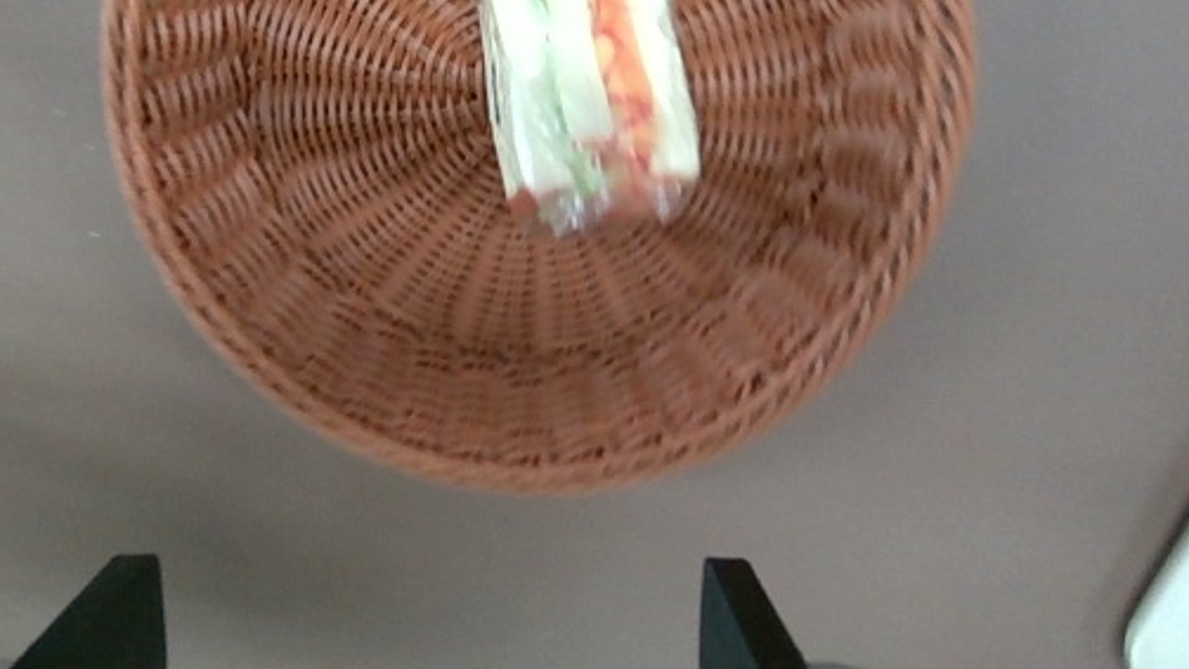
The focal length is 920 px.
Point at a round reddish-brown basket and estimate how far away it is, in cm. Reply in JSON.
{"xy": [294, 29], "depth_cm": 34.8}
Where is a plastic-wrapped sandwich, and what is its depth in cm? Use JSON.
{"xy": [592, 117], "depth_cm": 24.4}
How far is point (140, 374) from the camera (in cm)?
41.7
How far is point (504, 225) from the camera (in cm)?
36.6
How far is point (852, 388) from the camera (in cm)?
39.1
